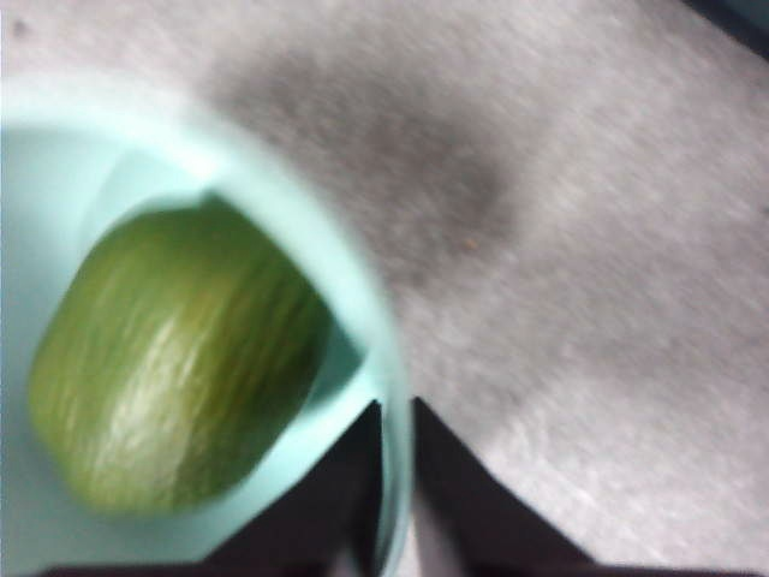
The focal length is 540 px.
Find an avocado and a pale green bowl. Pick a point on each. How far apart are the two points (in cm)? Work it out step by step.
Avocado: at (183, 348), depth ~ 10.5 cm
Pale green bowl: at (94, 149), depth ~ 13.3 cm
Gap in the image plane ~ 5.6 cm
Depth gap = 13.3 - 10.5 = 2.8 cm
Straight-line distance = sqrt(gap in the image plane**2 + depth gap**2) = sqrt(5.6**2 + 2.8**2) = 6.3 cm
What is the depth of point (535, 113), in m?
0.13
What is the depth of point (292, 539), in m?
0.07
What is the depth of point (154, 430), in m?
0.11
